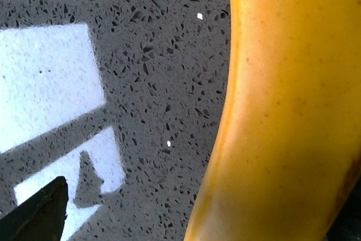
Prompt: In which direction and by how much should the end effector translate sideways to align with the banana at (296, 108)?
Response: Best guess: 21 mm right.

